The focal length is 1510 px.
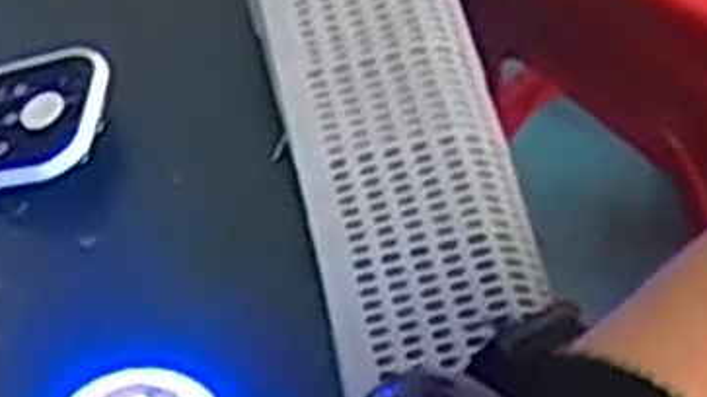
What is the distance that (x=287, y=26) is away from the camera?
1.515 feet

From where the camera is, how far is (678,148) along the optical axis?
31.94 inches

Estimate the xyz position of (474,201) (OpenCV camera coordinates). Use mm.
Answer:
(33, 1, 416)

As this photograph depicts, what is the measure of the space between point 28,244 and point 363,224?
9.5 centimetres

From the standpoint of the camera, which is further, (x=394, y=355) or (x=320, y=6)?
(x=320, y=6)

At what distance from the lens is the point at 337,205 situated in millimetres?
422

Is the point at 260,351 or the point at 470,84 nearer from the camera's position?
the point at 260,351

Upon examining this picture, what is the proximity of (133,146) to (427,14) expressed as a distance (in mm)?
98

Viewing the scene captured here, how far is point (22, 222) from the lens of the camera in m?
0.428

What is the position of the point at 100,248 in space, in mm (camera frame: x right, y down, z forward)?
(-71, 14, 421)

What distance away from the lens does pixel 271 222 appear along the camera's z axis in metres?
0.419

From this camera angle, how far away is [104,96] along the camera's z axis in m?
0.434

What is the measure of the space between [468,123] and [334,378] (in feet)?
0.295

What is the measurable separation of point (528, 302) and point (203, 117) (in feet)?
0.377

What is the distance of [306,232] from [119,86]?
0.272ft

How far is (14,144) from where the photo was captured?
43.3 cm

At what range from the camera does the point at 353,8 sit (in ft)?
1.525

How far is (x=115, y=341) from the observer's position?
398mm

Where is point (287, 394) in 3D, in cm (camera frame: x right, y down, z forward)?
(-1.7, 4.9, 38.5)

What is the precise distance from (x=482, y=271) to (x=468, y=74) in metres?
0.072

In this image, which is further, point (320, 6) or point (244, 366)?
point (320, 6)
